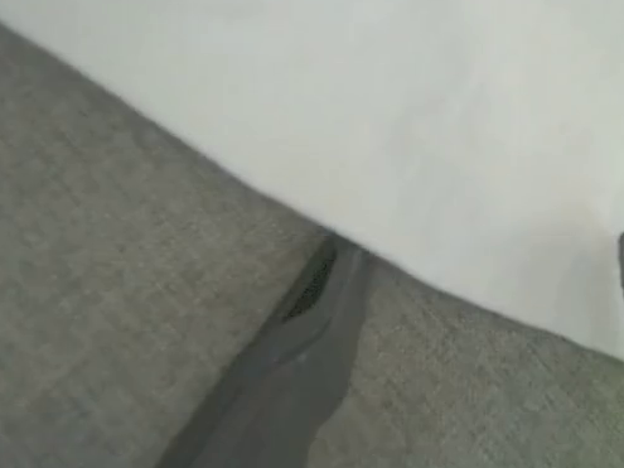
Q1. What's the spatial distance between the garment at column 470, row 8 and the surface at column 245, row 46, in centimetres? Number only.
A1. 3.8

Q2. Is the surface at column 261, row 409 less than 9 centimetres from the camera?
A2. Yes.

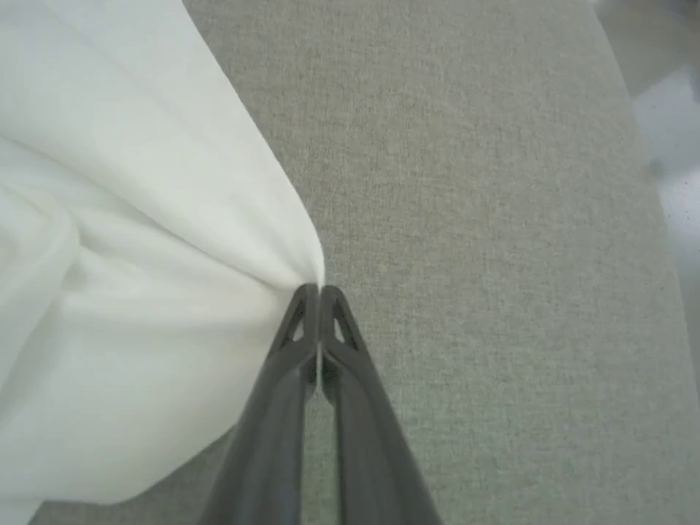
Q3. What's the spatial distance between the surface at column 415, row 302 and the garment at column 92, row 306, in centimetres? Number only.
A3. 10.5

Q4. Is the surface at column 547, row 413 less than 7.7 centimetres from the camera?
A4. No.

